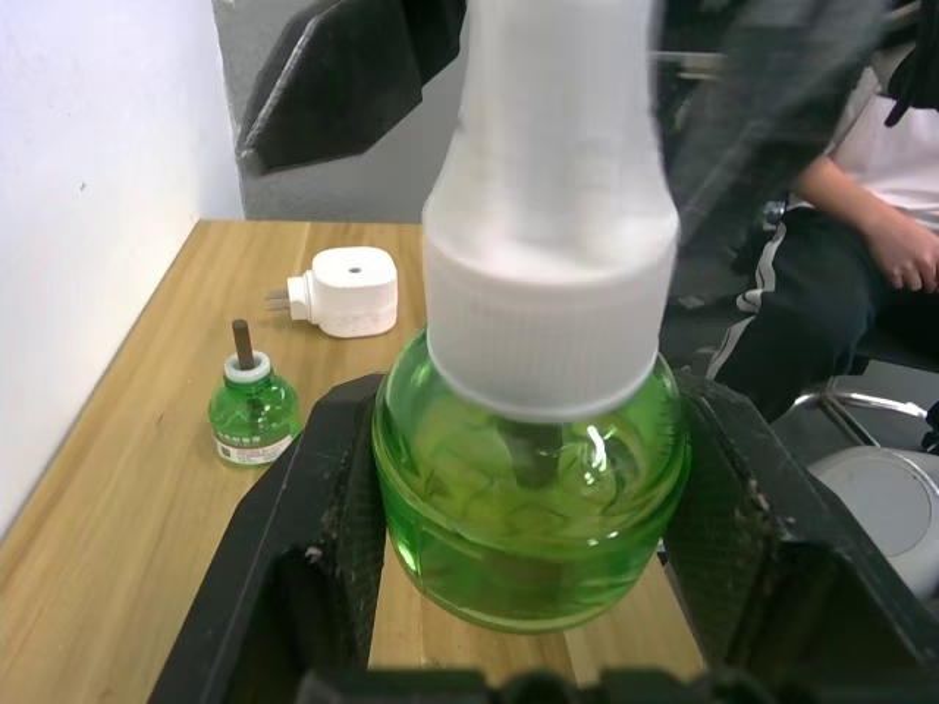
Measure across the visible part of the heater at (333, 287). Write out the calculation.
Real span ≈ 5.9 cm
Edges: (333, 248), (333, 336)
Span in the image = 336 − 248 = 88 px
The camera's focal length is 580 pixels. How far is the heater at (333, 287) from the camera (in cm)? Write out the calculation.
Distance from the camera = focal length × real span / span in the image = 580 × 5.9 / 88 = 38.9 cm
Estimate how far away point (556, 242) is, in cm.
5.5
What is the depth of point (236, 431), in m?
0.282
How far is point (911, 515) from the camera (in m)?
0.324
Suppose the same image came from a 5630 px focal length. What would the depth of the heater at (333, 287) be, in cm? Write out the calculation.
Distance from the camera = focal length × real span / span in the image = 5630 × 5.9 / 88 = 377.5 cm
